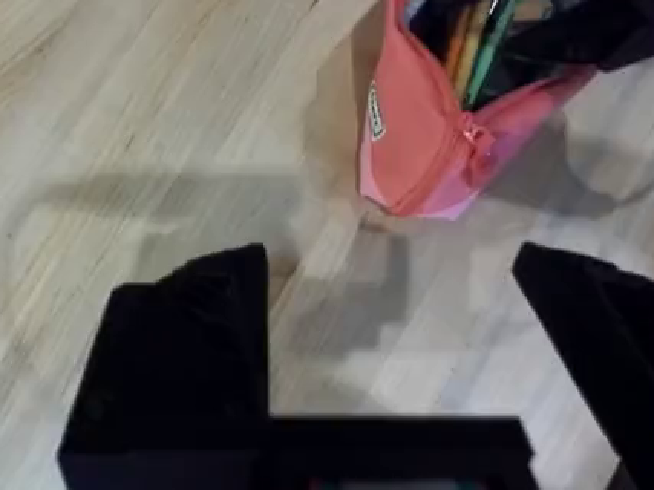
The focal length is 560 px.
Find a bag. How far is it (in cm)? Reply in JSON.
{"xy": [438, 147], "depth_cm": 32.8}
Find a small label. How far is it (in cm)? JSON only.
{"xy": [377, 124], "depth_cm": 38.0}
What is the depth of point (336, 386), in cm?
39.8
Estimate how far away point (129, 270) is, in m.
0.39
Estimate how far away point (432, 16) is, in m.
0.38
